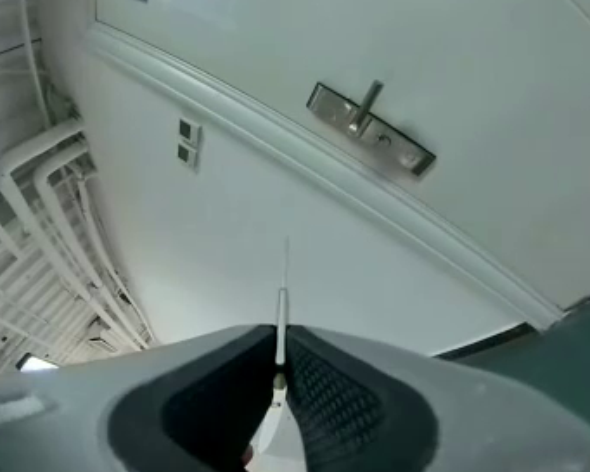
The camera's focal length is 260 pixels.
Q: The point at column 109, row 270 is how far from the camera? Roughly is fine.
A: 2.06 m
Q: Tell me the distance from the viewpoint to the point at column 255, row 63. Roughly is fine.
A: 0.55 m
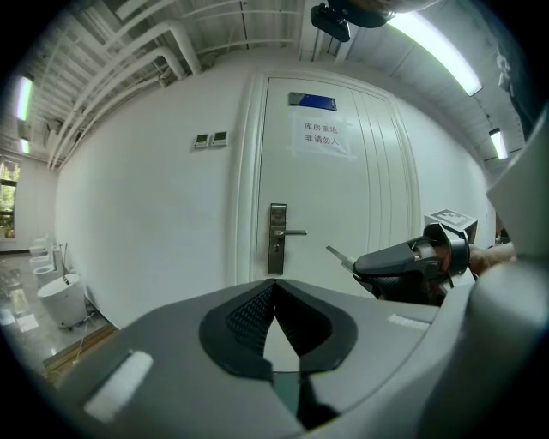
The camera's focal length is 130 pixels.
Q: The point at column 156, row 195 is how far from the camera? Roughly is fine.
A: 0.58 m
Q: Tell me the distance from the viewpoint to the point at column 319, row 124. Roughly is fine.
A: 0.59 m
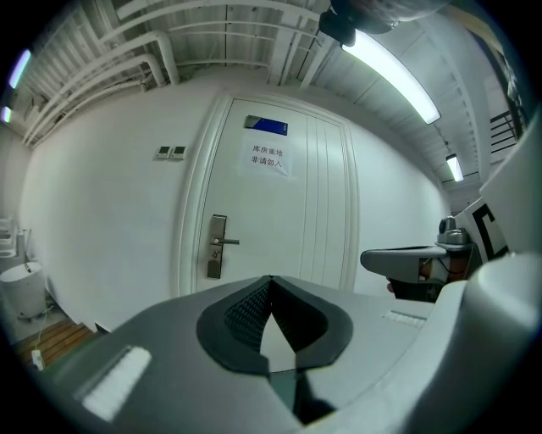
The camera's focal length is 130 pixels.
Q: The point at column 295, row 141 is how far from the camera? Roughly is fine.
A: 0.77 m
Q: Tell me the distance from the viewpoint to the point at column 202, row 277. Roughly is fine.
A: 0.58 m
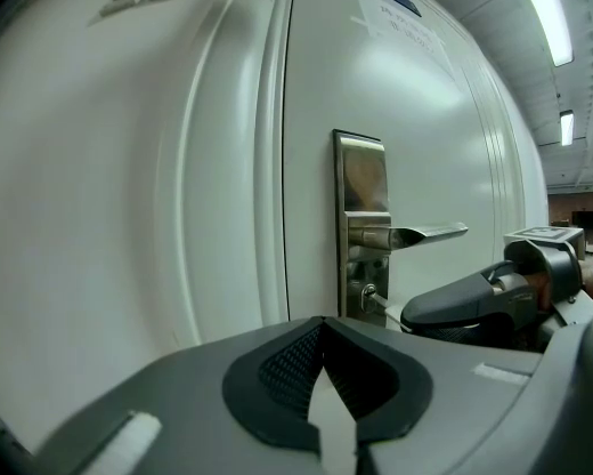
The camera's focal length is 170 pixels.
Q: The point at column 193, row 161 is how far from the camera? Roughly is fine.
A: 0.13 m
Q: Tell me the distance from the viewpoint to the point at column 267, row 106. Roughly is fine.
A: 0.15 m
